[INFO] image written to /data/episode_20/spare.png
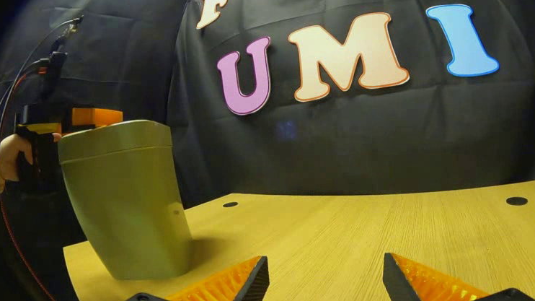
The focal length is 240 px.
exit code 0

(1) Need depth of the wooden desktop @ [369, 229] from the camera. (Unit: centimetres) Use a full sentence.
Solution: The distance between the lens and the wooden desktop @ [369, 229] is 41.0 centimeters.
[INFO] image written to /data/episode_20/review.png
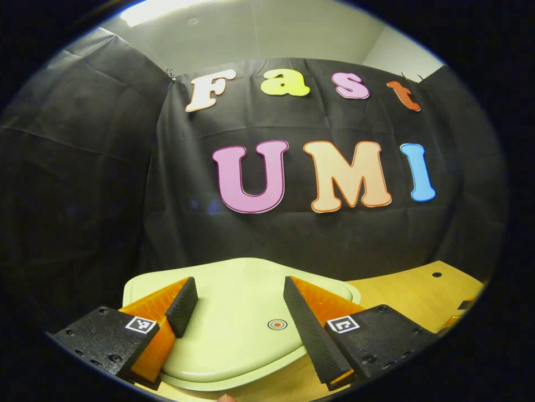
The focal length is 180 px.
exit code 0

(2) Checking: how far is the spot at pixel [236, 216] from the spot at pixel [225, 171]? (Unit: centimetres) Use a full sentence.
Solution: Between the spot at pixel [236, 216] and the spot at pixel [225, 171], the distance is 19.3 centimeters.
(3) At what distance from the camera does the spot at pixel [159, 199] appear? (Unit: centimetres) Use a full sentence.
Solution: The distance from the camera to the spot at pixel [159, 199] is 64.8 centimeters.
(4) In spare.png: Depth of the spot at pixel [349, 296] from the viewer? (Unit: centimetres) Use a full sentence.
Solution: Judging by eye, the spot at pixel [349, 296] is 21.7 centimeters from the camera.
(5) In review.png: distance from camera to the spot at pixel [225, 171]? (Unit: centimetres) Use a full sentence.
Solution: The depth of the spot at pixel [225, 171] is 64.0 centimeters.
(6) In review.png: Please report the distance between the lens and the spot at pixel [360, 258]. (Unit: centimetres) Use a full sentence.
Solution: The distance between the camera and the spot at pixel [360, 258] comes out to 58.7 centimeters.
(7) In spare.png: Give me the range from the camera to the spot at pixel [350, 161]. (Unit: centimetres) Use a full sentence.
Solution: The estimated depth of the spot at pixel [350, 161] from the camera is 67.6 centimeters.
